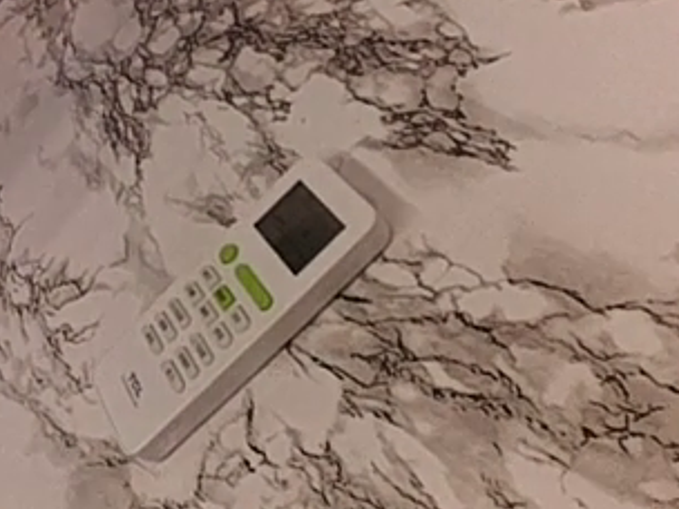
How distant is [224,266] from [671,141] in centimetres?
18.0

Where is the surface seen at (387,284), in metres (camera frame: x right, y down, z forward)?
(0.018, 0.011, 0.289)

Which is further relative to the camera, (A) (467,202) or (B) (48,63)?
(B) (48,63)

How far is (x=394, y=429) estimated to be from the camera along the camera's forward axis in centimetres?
25.9

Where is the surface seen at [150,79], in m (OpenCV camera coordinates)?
(-0.111, -0.103, 0.435)

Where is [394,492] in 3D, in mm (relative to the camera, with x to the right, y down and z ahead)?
(19, 79, 249)

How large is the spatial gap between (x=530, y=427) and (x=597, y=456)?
24 millimetres

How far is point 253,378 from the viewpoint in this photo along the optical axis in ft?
0.98

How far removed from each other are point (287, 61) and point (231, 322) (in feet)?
0.49

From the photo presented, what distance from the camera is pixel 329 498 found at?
0.849 ft

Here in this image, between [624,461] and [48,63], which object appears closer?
[624,461]

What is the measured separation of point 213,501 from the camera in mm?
280

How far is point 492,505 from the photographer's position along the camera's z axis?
0.23 metres

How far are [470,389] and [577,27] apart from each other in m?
0.16

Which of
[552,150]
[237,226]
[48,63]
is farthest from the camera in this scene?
[48,63]

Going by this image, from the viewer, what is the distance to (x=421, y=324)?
0.27 m

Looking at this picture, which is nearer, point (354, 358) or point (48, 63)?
point (354, 358)

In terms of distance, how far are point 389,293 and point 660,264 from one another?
9.9 cm

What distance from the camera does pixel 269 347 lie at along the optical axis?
11.54 inches

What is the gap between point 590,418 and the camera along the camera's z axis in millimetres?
228

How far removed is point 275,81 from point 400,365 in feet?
0.57

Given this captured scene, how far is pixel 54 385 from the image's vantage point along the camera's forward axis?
0.35m

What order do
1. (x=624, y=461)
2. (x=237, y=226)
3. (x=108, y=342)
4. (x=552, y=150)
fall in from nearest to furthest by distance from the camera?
(x=624, y=461) < (x=552, y=150) < (x=237, y=226) < (x=108, y=342)
